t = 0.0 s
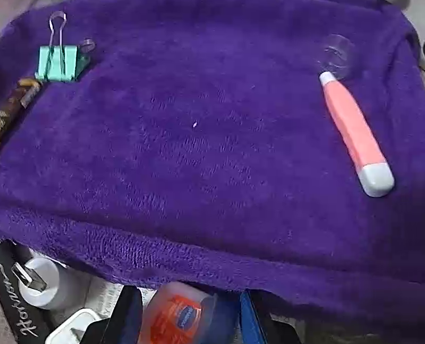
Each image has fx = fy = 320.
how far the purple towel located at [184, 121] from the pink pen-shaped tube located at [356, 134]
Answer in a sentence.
I get 97 millimetres.
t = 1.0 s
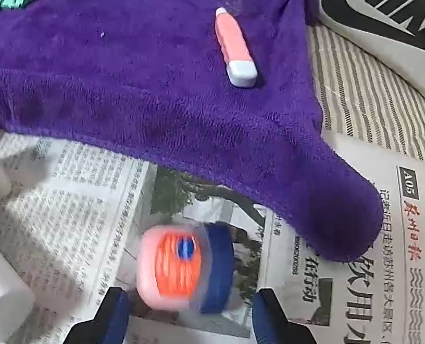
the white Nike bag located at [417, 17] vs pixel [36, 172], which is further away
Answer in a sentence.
That would be the white Nike bag located at [417, 17].
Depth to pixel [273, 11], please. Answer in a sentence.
The depth is 236 millimetres.
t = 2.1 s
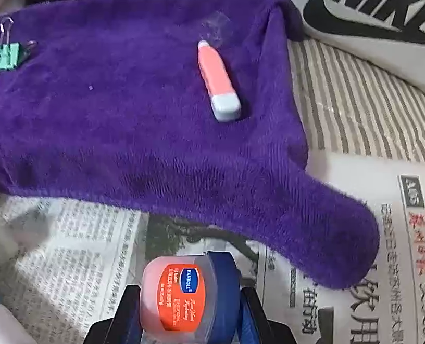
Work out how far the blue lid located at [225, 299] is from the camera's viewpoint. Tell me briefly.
Somewhere near 100 millimetres.
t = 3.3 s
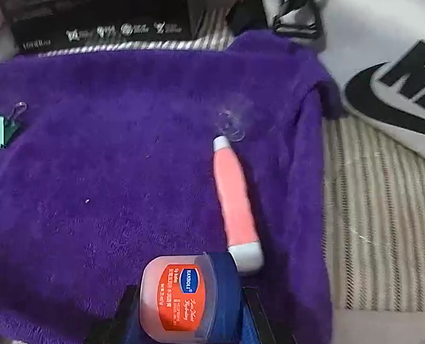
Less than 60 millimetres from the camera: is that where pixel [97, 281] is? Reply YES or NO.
NO
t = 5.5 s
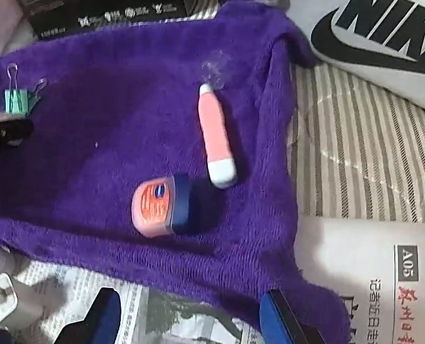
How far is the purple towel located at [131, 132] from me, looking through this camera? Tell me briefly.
Depth: 234 millimetres.
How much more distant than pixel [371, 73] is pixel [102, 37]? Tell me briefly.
61 millimetres more distance.
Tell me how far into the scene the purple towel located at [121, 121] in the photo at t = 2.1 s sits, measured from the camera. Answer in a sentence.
The depth is 196 millimetres.
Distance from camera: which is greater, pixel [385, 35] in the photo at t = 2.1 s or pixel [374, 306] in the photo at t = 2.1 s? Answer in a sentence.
Pixel [385, 35] in the photo at t = 2.1 s sits farther back.
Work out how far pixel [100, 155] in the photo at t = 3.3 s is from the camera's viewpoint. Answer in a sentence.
It's roughly 211 millimetres from the lens.
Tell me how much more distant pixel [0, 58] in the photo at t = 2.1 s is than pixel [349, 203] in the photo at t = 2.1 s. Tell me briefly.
Looks like 131 millimetres.
